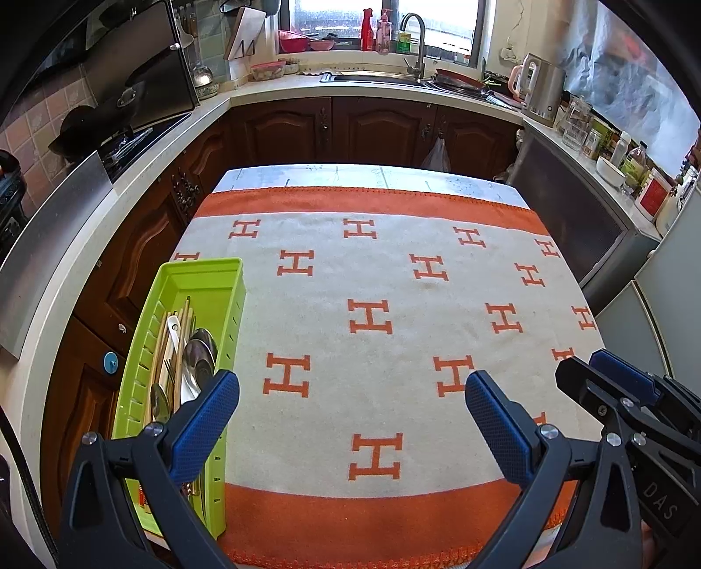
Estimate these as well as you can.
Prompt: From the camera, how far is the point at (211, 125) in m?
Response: approximately 0.601m

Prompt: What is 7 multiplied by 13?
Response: It is 91.

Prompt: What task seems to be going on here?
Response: It looks like someone is organizing or picking up cutlery in a kitchen.

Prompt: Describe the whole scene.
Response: A wide-angle view shows a kitchen with dark wooden cabinets, a curved-looking pale countertop and a sink beneath a window. In front is a table covered by a white and orange cloth with H-shaped patterns, with a green basket of utensils on its left side. Dark gripper jaws with blue pads reach in from the bottom of the view.

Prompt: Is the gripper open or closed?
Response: The gripper is open, with its jaws spread apart.

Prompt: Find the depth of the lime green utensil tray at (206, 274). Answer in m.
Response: approximately 0.295m

